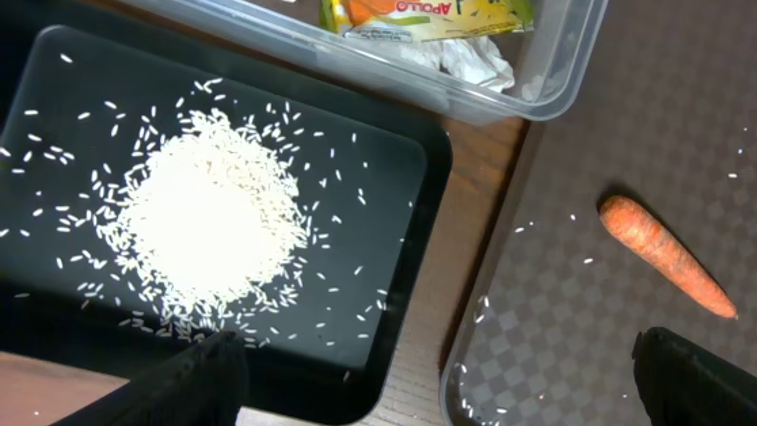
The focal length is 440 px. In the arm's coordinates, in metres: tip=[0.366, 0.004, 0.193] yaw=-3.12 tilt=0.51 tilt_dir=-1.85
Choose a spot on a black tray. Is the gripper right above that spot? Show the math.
Black tray: pixel (40, 75)
Going straight down, the gripper lands at: (387, 255)
Error right in the image ≈ -0.211 m
Error up in the image ≈ 0.110 m
Image right, in the arm's axes = (cos(yaw), sin(yaw)) = (cos(-3.12), sin(-3.12)) = (-1.000, -0.022)
Image up, in the arm's axes = (-sin(yaw), cos(yaw)) = (0.022, -1.000)
Move = error right × image right + error up × image up = -0.211 × (-1.000, -0.022) + 0.110 × (0.022, -1.000) = (0.213, -0.105) m
New position = tip + move = (0.366, 0.004) + (0.213, -0.105) = (0.579, -0.101) m
Length of the move = √(0.213² + (-0.105)²) = 0.237 m
Lined up (within 0.02 m)? 0.237 ≥ 0.02, so no
